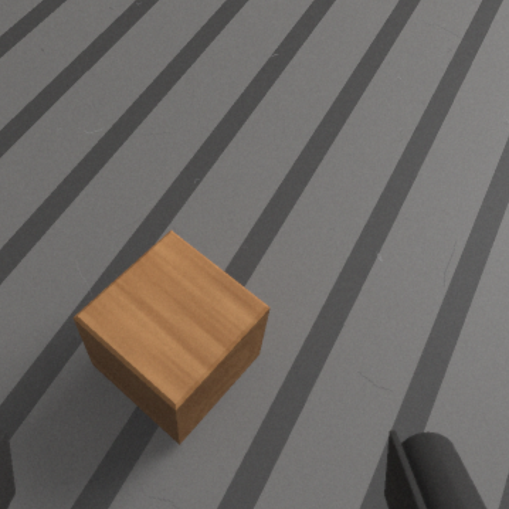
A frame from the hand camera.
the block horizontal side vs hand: left
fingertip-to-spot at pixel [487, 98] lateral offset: 12.2cm to the right
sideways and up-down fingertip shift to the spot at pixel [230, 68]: 0.2cm to the right / 7.5cm up
